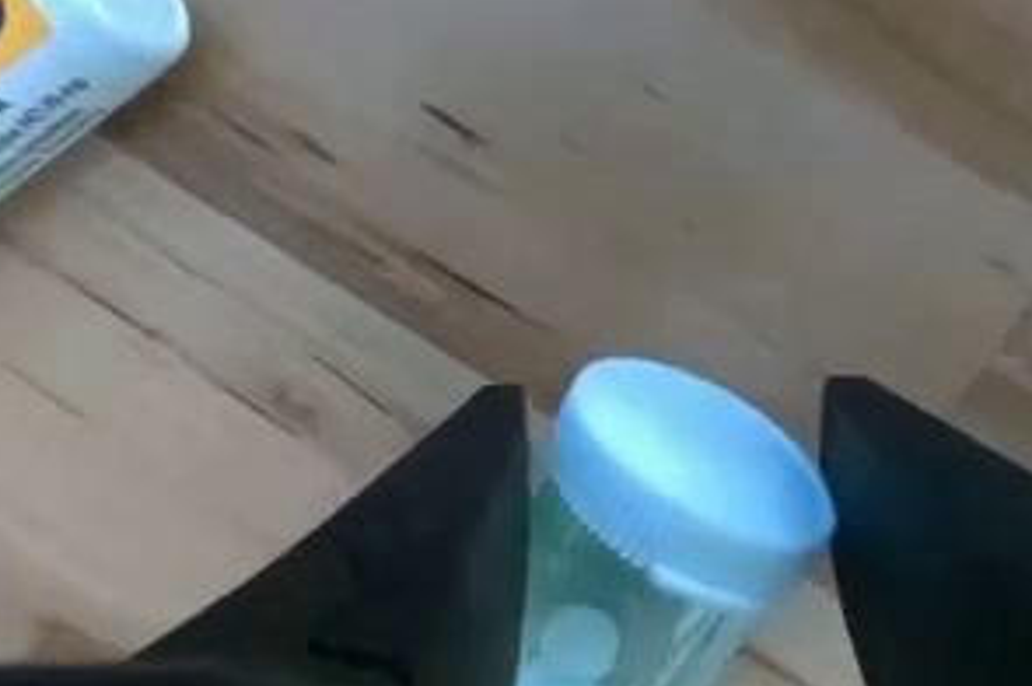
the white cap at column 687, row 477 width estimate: 18 millimetres.
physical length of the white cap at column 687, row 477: 25 millimetres.
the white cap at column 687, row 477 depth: 97 millimetres.
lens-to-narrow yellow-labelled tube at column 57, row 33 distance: 104 millimetres.
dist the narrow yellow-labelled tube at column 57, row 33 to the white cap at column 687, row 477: 70 millimetres.
